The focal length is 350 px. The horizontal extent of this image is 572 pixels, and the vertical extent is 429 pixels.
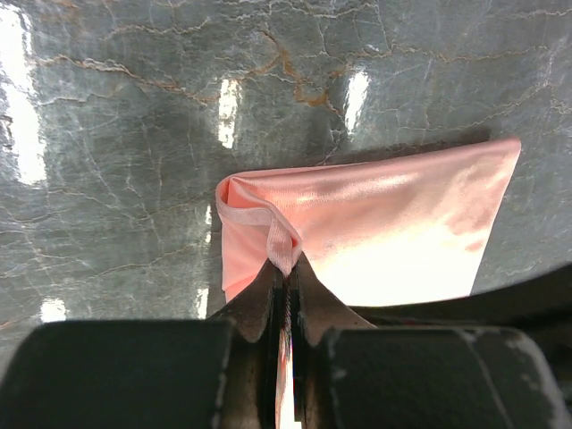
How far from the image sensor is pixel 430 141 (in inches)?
7.71

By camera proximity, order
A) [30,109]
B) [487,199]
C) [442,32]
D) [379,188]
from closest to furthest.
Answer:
[30,109], [442,32], [379,188], [487,199]

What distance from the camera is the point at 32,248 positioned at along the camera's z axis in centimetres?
14.0

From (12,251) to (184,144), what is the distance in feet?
0.26

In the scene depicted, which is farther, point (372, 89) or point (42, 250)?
point (372, 89)

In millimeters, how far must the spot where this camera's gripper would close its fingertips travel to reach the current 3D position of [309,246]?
50

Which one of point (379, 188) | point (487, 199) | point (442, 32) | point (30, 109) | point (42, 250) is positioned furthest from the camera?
point (487, 199)

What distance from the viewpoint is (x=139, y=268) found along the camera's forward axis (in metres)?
0.16

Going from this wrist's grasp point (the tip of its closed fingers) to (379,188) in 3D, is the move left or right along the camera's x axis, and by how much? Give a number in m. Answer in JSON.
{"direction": "right", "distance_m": 0.051}

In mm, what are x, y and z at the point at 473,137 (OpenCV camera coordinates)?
(109, -47, 207)

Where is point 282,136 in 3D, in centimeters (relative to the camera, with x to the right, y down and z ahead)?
(-0.4, -3.6, 15.9)

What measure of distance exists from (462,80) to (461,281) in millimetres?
158

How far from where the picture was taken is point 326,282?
218 millimetres

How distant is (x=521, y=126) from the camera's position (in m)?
0.22

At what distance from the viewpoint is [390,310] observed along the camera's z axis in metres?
0.16

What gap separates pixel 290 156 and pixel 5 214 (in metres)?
0.12

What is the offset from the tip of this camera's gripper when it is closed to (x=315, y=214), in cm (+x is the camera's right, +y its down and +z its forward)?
(1.5, -1.9, 4.0)

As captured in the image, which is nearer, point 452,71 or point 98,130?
point 98,130

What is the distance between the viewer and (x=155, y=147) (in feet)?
0.46

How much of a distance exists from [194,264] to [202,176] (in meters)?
0.05

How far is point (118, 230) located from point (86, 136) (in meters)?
0.04

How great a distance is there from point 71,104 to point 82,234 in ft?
0.18

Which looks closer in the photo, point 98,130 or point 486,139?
point 98,130

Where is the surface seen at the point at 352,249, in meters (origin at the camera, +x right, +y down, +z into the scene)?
(0.037, 0.021, 0.213)

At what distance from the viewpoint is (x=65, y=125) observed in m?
0.12

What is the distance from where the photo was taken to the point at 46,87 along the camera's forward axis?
0.12 meters

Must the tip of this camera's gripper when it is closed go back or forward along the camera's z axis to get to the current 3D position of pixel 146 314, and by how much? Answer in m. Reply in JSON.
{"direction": "forward", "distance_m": 0.028}
